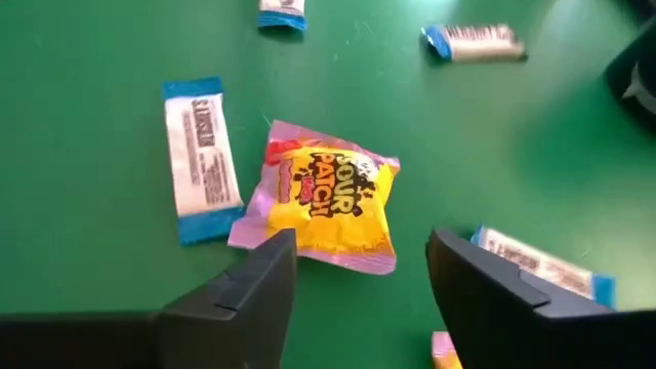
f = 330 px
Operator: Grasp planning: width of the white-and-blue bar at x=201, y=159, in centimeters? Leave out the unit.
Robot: 3.0
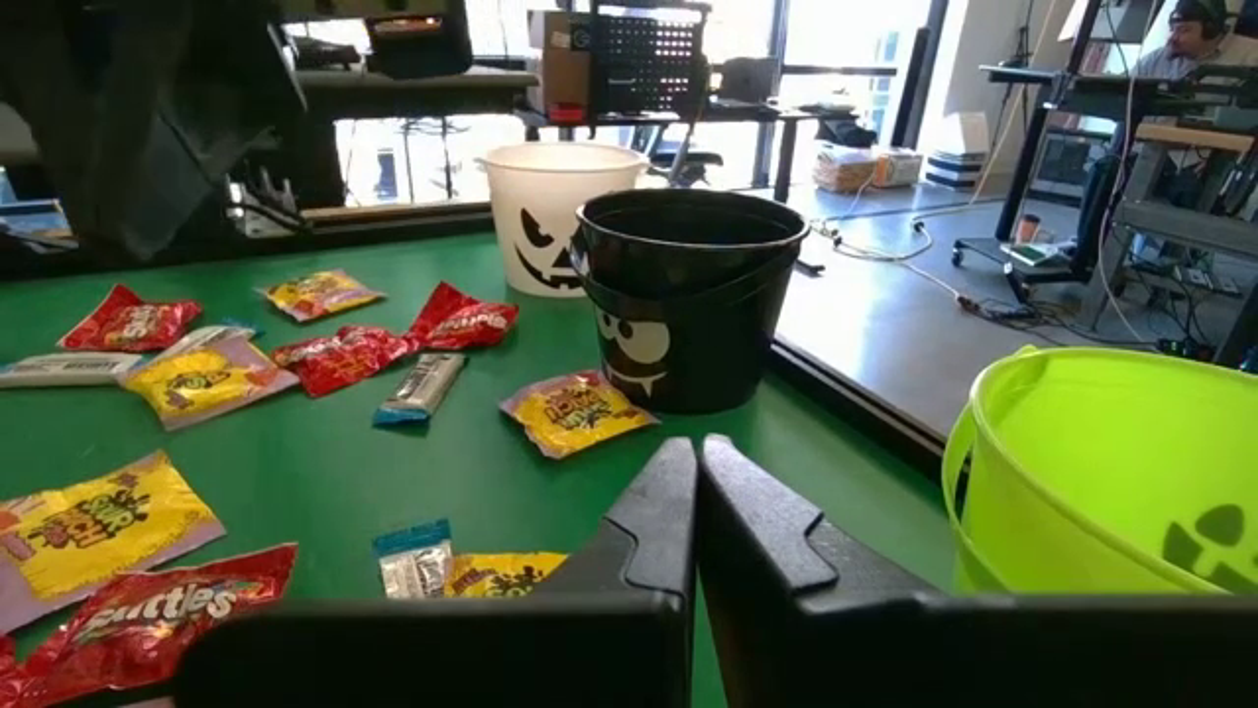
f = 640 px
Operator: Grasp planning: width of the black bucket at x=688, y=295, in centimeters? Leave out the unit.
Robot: 12.1
